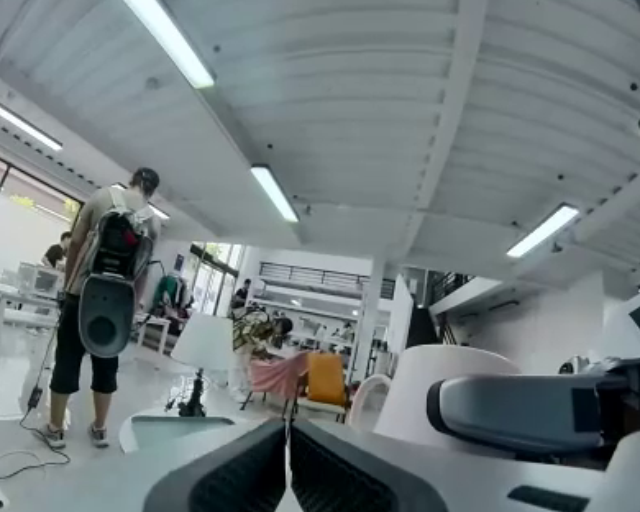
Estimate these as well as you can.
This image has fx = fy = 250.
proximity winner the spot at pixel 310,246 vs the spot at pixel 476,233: the spot at pixel 476,233
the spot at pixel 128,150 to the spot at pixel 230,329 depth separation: 195 cm
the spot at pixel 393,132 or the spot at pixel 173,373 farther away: the spot at pixel 173,373
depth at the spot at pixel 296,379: 230 cm
